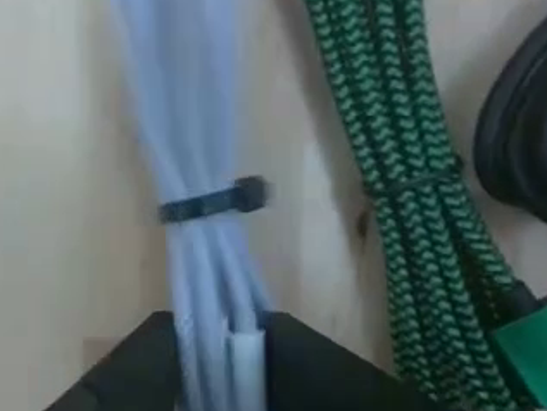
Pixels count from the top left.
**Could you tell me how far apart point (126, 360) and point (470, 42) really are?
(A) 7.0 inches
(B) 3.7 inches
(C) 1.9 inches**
B

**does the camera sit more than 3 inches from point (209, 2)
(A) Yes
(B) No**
A

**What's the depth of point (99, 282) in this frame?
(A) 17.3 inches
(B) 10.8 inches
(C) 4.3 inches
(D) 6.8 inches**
C

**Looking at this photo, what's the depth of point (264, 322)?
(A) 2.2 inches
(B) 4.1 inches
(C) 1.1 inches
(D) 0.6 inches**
B

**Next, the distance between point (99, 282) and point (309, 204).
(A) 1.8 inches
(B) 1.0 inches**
A

